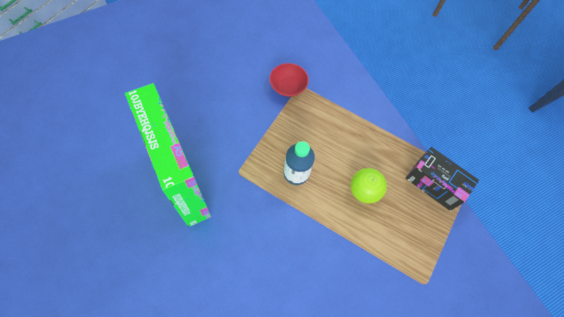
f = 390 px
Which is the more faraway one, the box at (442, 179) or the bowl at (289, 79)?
The bowl.
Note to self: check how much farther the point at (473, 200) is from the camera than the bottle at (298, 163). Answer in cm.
Approximately 95.3 centimeters.
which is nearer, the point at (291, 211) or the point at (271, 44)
The point at (291, 211).
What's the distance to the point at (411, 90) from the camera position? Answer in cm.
Approximately 200.3 centimeters.
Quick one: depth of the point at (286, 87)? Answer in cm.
Approximately 102.9 centimeters.
